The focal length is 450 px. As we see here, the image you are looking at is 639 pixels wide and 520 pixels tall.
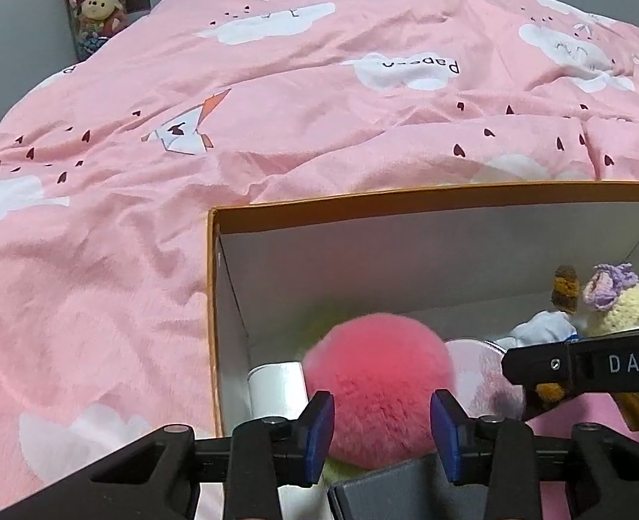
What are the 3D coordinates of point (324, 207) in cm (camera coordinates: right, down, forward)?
(0.2, -2.4, 20.4)

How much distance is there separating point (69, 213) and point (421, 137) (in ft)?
0.943

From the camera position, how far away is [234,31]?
2.076 feet

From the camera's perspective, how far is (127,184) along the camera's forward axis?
0.351m

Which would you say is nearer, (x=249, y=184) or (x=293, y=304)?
(x=293, y=304)

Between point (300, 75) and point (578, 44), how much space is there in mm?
513

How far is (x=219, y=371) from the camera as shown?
155 mm

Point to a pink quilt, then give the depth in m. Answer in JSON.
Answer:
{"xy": [323, 95], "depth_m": 0.486}

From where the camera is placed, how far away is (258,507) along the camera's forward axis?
0.218ft

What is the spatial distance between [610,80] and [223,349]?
0.781 metres

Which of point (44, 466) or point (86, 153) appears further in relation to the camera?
point (86, 153)

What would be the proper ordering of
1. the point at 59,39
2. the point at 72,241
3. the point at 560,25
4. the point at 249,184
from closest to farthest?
1. the point at 72,241
2. the point at 249,184
3. the point at 560,25
4. the point at 59,39

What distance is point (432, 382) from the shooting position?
0.653ft

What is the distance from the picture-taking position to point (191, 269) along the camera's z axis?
29.8 cm

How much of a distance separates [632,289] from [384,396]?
0.588ft

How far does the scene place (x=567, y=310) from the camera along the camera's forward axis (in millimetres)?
234

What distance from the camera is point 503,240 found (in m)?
0.241

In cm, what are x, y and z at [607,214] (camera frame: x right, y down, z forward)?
(18.0, -3.3, 23.7)
